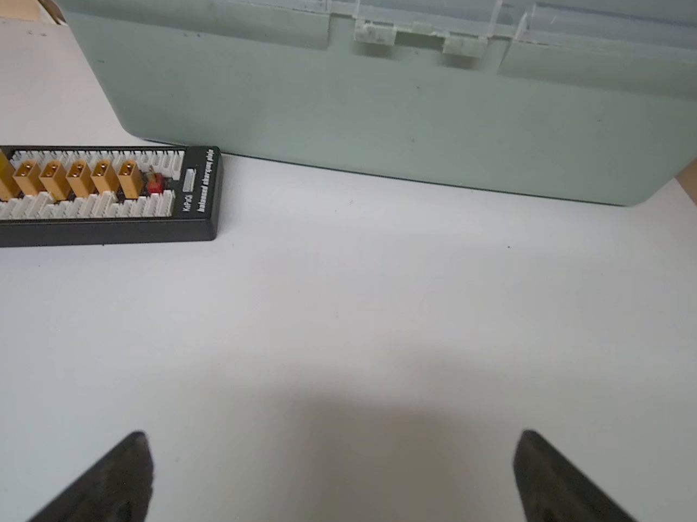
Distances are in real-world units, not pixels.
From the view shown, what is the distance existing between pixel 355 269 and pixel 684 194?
0.294 m

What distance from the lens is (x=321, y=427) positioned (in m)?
0.169

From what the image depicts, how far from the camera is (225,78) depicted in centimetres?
20.6

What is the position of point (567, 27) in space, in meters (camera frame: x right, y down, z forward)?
(0.099, -0.100, 0.172)

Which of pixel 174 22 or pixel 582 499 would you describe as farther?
pixel 174 22

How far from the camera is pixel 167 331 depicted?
7.20 inches

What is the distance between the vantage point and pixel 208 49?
7.57 inches

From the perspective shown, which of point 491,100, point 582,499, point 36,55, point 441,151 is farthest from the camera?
point 36,55

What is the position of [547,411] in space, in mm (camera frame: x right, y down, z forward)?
(97, 69, 190)

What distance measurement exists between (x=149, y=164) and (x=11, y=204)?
0.246 feet

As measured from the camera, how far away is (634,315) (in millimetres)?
234

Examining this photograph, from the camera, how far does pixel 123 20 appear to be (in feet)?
0.595

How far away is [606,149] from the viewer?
0.764ft

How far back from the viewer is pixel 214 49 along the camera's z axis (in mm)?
192

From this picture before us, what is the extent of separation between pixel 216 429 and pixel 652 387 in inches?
8.81

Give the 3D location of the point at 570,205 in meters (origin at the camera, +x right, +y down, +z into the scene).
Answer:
(0.162, -0.039, 0.280)

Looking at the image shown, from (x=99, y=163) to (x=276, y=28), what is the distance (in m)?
0.128

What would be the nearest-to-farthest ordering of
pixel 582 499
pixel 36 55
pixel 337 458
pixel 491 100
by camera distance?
pixel 582 499
pixel 337 458
pixel 491 100
pixel 36 55

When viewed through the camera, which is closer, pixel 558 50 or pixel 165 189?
pixel 558 50

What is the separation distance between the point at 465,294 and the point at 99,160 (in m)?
0.230

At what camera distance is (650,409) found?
0.200m

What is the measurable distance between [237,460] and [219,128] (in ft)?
0.611
